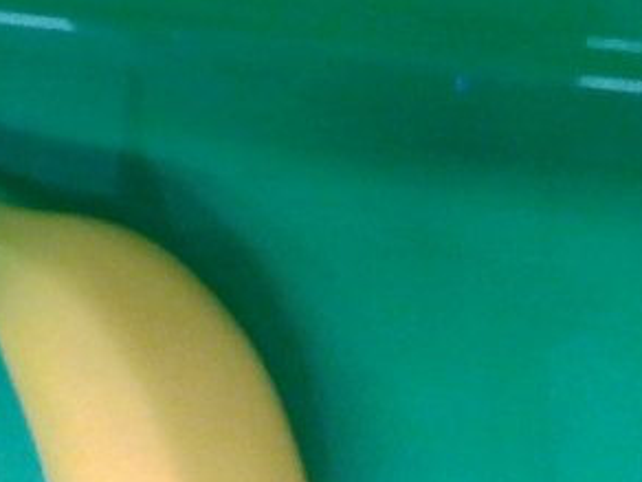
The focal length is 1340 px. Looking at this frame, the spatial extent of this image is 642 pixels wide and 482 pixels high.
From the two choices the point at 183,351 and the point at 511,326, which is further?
the point at 511,326

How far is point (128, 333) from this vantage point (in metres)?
0.195

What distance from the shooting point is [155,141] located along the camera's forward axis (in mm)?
221

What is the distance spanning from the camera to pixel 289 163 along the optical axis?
22.2 cm

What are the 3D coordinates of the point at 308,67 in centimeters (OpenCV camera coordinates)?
(-0.2, -2.9, 22.0)

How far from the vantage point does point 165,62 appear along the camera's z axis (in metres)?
0.219

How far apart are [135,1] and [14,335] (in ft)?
0.188

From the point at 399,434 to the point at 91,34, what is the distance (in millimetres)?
84

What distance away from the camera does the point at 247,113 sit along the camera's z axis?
0.723 ft

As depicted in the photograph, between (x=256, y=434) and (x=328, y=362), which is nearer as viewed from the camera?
(x=256, y=434)

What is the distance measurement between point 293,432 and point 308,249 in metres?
0.031

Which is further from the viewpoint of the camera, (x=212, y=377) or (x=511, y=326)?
(x=511, y=326)

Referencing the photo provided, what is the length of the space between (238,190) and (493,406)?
0.181ft

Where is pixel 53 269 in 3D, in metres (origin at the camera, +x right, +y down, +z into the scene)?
(-0.039, 0.004, 0.196)

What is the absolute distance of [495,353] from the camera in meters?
0.226

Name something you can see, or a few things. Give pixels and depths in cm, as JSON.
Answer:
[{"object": "yellow banana", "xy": [159, 456], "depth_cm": 19.2}]

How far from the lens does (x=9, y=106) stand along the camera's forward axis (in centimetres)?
22.0

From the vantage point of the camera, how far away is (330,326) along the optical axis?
22.5 cm
